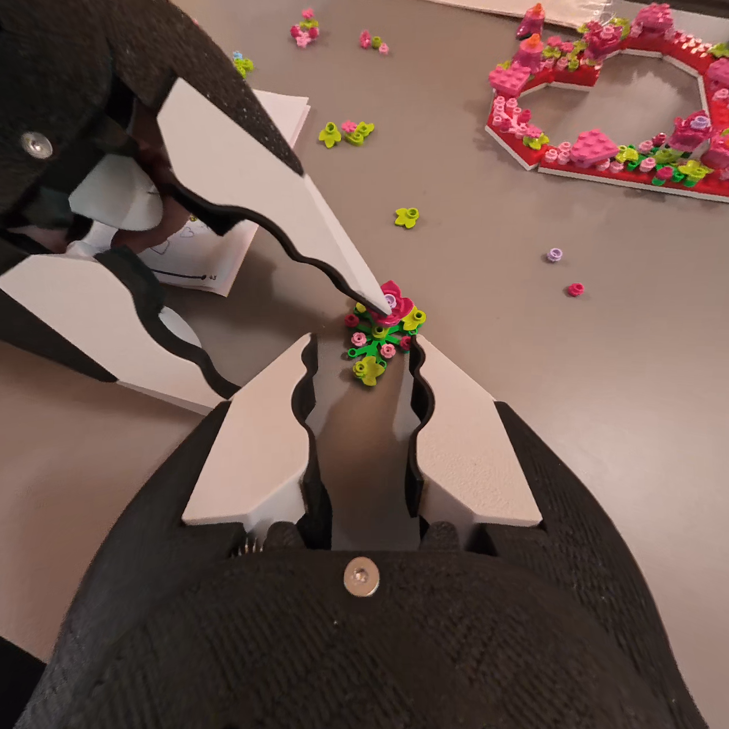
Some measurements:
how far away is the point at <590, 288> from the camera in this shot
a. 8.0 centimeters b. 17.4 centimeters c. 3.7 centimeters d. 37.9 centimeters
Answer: b
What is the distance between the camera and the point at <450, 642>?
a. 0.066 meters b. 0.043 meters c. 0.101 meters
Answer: b
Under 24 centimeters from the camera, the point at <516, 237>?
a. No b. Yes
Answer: b
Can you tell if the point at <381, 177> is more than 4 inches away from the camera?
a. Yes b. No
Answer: a
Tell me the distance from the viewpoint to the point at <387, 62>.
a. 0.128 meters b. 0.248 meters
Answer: b
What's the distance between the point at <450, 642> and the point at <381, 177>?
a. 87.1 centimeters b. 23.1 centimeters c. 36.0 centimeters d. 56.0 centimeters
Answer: b
